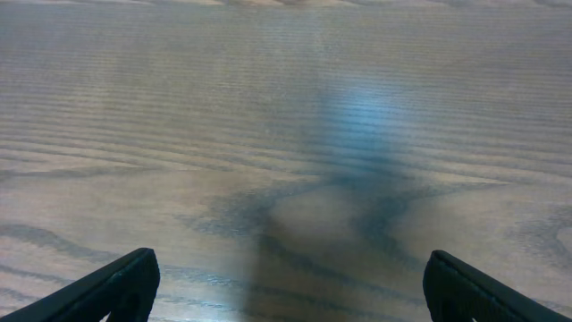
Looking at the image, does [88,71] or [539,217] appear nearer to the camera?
[539,217]

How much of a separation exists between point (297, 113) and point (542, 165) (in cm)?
18.4

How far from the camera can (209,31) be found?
10.98 inches

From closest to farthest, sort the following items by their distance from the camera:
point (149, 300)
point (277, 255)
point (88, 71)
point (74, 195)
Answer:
point (149, 300) → point (277, 255) → point (74, 195) → point (88, 71)

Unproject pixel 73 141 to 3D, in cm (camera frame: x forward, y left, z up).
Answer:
(23.7, 17.7, 1.6)

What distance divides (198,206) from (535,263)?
22.7cm

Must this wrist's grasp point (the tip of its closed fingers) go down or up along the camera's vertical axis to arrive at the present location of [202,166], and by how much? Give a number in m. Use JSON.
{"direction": "up", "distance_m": 0.030}

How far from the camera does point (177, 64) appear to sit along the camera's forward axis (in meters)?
0.26

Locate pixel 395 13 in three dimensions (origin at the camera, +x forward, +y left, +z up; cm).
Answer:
(27.6, -10.3, 14.1)

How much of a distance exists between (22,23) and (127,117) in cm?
18.3

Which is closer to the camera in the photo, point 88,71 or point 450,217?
point 450,217

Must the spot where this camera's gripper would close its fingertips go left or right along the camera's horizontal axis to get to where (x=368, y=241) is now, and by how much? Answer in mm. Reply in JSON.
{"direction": "right", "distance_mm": 55}

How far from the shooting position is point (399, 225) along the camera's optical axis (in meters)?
0.20

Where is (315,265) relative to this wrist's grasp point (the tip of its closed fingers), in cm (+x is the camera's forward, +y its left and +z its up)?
(9.5, -1.9, -3.4)

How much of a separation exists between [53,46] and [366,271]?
1.147 ft

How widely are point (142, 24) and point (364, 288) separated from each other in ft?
1.02

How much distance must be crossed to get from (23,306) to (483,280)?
260 mm

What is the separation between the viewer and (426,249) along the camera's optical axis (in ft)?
0.62

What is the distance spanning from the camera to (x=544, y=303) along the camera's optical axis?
0.17 metres

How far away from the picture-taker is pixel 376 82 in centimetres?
24.5

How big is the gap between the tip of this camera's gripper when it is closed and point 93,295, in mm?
53

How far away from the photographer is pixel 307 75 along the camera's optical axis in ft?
0.82

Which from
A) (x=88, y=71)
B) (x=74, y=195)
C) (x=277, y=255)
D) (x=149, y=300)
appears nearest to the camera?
(x=149, y=300)

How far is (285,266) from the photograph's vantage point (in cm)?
19.1

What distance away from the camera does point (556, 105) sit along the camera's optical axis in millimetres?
228

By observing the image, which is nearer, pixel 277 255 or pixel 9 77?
pixel 277 255

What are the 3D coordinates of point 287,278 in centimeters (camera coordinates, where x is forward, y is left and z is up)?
(18.8, 0.0, -7.6)
